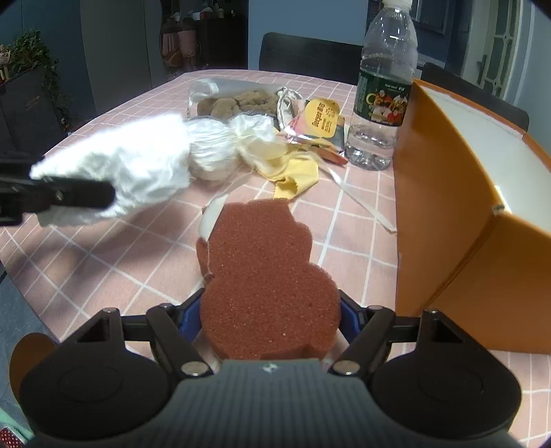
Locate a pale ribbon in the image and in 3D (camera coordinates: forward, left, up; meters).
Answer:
(358, 200), at (0.257, -0.089, 0.034)

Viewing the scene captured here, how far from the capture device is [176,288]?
0.18 meters

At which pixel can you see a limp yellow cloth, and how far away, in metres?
[296,176], 0.268 metres

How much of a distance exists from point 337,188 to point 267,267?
0.17 metres

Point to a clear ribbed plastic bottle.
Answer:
(382, 90)

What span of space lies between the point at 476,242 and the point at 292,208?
0.17m

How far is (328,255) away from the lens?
207 millimetres

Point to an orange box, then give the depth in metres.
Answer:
(444, 214), 0.130 metres

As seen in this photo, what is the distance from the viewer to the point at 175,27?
2.14 meters

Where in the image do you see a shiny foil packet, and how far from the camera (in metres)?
(320, 121), 0.313 metres

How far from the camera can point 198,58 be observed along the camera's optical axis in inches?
97.58

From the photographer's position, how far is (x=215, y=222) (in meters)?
0.15

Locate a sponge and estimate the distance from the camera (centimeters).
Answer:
(265, 276), 12.8 centimeters

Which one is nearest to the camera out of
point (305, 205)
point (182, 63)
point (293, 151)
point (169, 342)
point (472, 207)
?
point (169, 342)

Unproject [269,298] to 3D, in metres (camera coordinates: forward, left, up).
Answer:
(0.119, 0.002, -0.031)

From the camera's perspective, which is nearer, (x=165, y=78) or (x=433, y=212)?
(x=433, y=212)

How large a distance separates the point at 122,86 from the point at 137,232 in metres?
2.63

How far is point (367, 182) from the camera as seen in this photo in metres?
0.28

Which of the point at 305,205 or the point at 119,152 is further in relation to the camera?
the point at 305,205

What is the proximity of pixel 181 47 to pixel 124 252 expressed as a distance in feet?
10.34

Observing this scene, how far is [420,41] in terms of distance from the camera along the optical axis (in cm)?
159.9

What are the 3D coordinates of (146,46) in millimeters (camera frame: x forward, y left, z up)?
(1972, 1345, 1988)

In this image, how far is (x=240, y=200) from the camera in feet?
0.81
